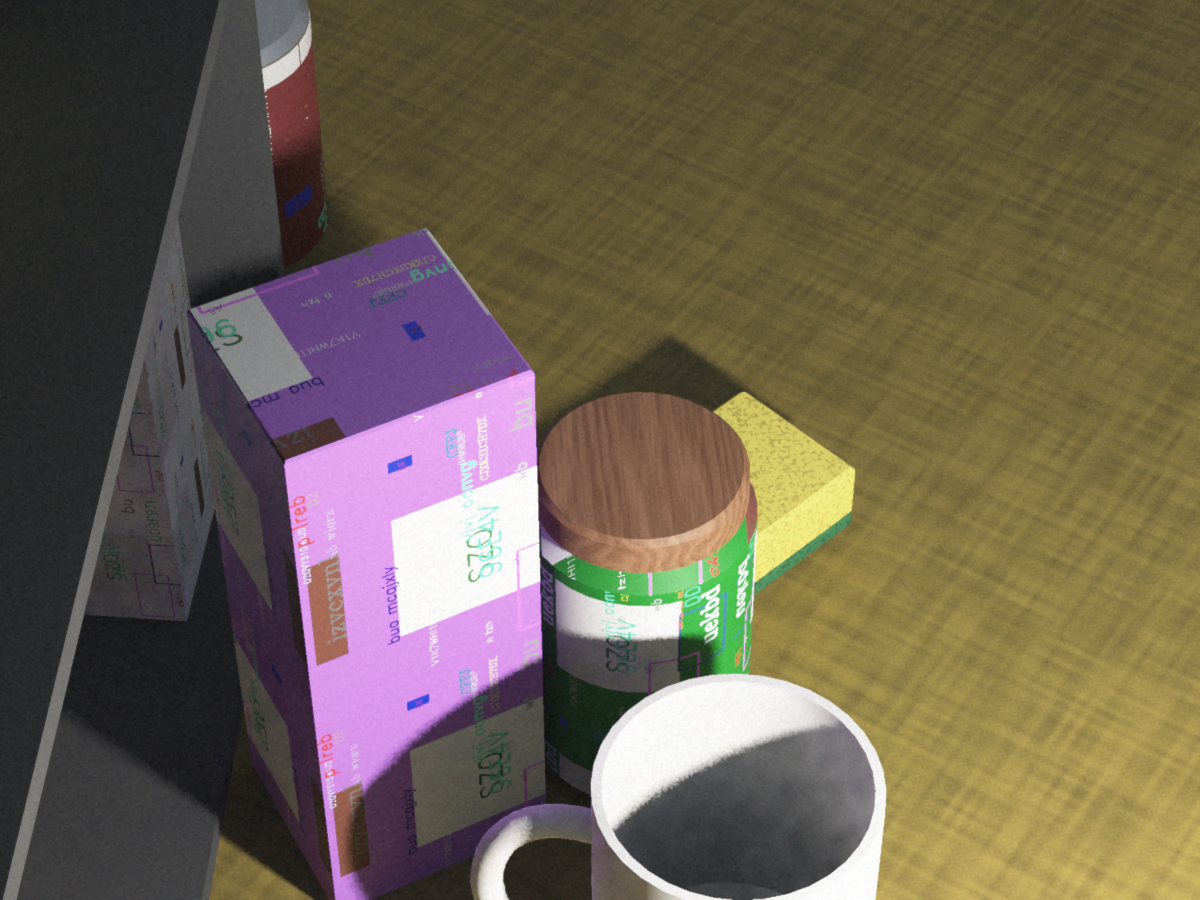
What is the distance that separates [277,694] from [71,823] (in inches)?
3.91

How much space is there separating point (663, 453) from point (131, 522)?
194 mm

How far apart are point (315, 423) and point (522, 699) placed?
0.151 metres

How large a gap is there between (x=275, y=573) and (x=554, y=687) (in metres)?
0.130

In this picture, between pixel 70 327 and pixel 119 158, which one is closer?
pixel 70 327

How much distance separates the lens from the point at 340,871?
0.912m

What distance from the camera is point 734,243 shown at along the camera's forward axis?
115.6 cm

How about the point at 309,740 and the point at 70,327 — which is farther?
the point at 309,740

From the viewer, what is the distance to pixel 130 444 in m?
0.938

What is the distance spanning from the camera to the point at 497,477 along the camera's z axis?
2.704 ft

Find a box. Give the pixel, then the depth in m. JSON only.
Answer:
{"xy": [378, 557], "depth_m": 0.822}

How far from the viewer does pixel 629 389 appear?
109.7 cm

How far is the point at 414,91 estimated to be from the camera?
48.24 inches

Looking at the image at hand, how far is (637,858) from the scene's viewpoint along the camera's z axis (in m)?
0.902

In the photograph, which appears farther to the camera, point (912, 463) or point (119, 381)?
point (912, 463)

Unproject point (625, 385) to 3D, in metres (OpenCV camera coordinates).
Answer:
(0.010, -0.025, 1.099)

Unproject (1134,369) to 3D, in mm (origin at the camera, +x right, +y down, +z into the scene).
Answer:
(206, -31, 1104)

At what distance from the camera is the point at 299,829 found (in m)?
0.935
